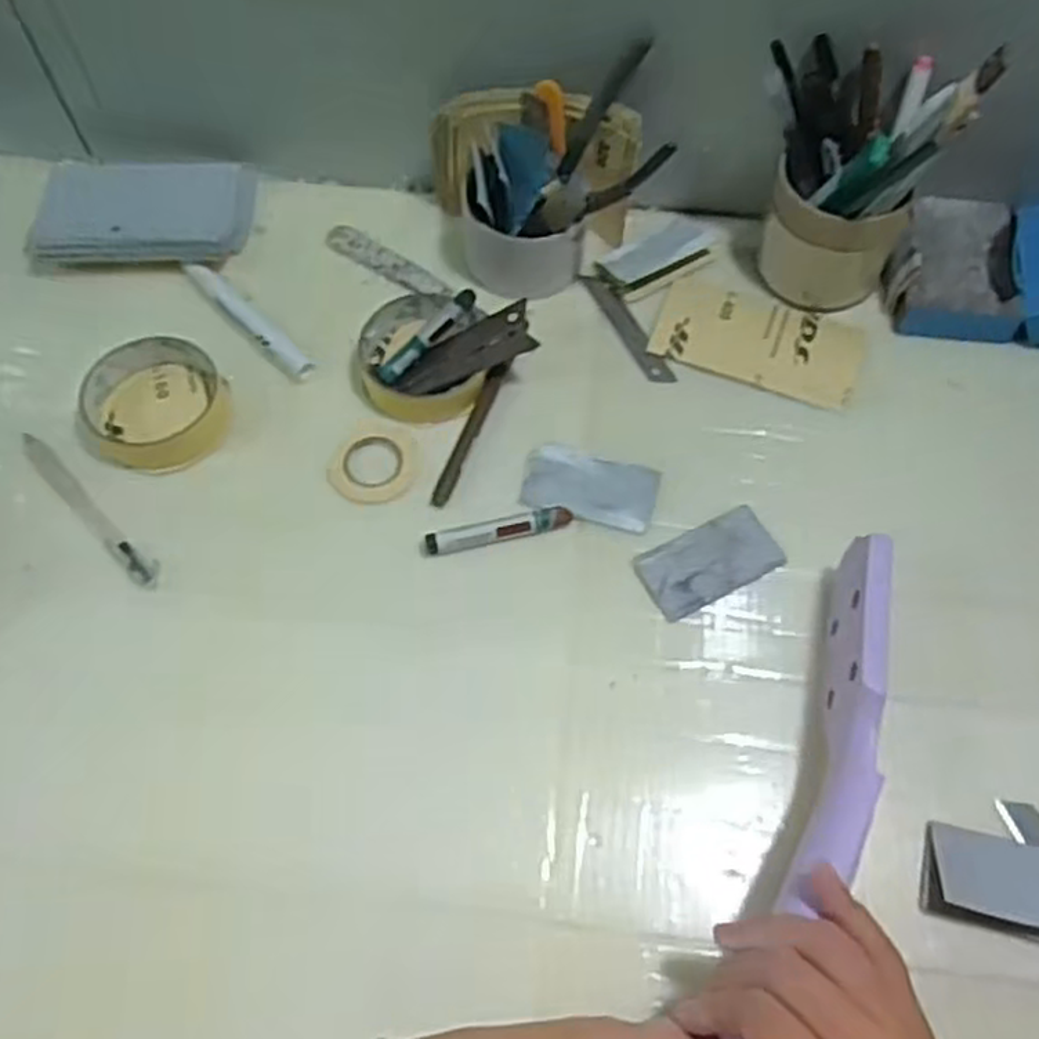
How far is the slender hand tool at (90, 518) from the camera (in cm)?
54.2
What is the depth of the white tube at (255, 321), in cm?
59.6
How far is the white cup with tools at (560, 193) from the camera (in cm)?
59.0
